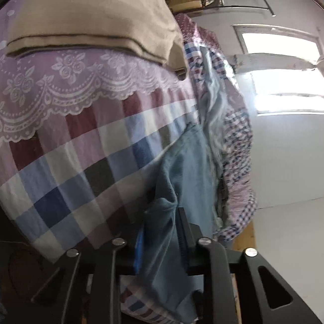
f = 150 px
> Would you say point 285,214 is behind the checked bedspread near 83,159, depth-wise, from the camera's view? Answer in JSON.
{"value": true}
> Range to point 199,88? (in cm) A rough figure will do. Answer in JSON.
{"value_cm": 61}
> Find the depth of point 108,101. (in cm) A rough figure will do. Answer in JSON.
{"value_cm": 11}
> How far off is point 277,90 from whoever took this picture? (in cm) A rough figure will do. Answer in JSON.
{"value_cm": 110}
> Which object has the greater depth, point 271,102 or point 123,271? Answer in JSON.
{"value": "point 271,102"}
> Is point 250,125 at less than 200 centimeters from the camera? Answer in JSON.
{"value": true}
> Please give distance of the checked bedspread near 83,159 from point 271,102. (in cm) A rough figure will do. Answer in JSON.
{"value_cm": 171}
